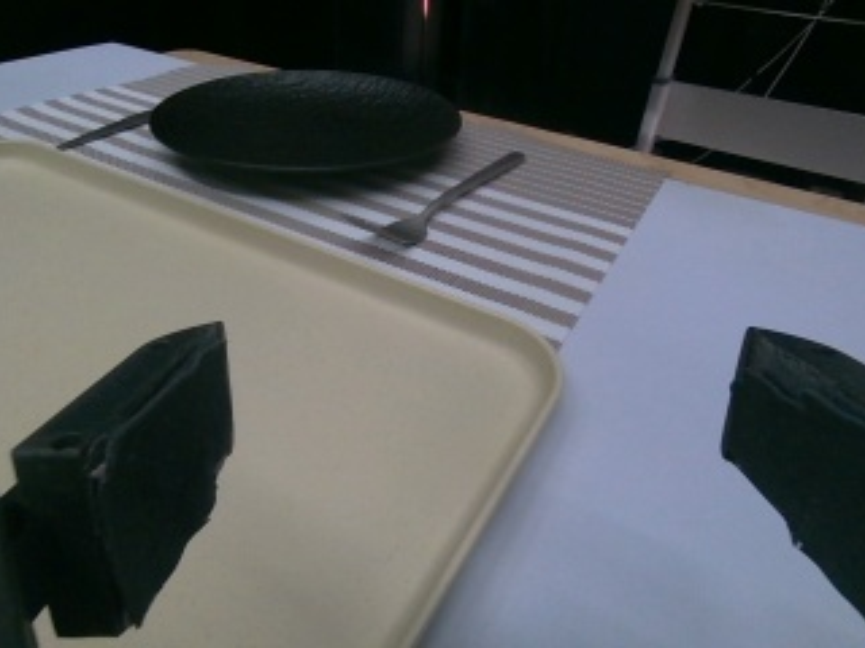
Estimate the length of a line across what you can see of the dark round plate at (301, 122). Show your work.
Physical size ≈ 20.4 cm
Edges: (152, 121), (460, 121)
Size in the image = 460 - 152 = 308 px
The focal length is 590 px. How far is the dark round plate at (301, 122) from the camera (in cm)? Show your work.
Distance from the camera = focal length * physical size / size in the image = 590 * 20.4 / 308 = 39.1 cm
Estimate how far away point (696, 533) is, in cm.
17.9
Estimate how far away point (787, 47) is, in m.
1.541
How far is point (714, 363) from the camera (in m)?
0.246
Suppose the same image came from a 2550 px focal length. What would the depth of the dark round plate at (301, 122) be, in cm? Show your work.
Distance from the camera = focal length * physical size / size in the image = 2550 * 20.4 / 308 = 168.9 cm
